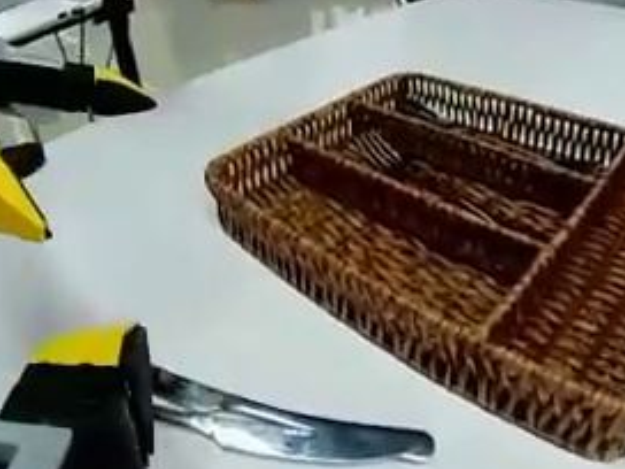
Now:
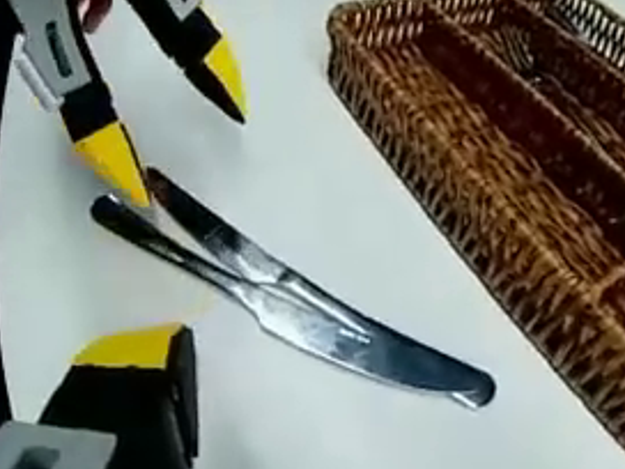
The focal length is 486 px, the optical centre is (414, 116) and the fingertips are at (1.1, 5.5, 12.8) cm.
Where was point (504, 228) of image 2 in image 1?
[391, 306]
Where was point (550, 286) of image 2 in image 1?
[442, 339]
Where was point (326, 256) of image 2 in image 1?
[261, 377]
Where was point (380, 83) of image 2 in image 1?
[257, 219]
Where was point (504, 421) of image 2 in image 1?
[449, 465]
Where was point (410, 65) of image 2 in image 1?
[290, 194]
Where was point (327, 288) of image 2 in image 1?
[266, 402]
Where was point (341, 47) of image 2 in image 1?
[221, 197]
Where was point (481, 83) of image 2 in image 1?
[351, 191]
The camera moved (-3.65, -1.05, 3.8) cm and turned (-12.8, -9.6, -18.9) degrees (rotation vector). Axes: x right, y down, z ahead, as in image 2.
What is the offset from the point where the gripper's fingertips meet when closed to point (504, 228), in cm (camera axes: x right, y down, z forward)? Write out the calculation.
In image 1: (391, 306)
Lens distortion: too large to triangulate
Depth by eye ~ 22.0 cm
Right of the camera ~ 4.2 cm
Down from the camera ~ 5.3 cm
From the fingertips = (right, down, depth) - fingertips = (4.2, 5.3, 22.0) - (1.1, 5.5, 12.8) = (3.1, -0.2, 9.2) cm
If I closed now, would that point be between the fingertips? no
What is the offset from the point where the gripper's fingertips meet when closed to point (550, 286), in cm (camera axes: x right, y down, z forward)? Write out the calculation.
In image 1: (442, 339)
Lens distortion: too large to triangulate
Depth by eye ~ 20.0 cm
Right of the camera ~ 6.0 cm
Down from the camera ~ 7.5 cm
From the fingertips = (right, down, depth) - fingertips = (6.0, 7.5, 20.0) - (1.1, 5.5, 12.8) = (4.9, 2.0, 7.2) cm
If I closed now, would that point be between the fingertips? no
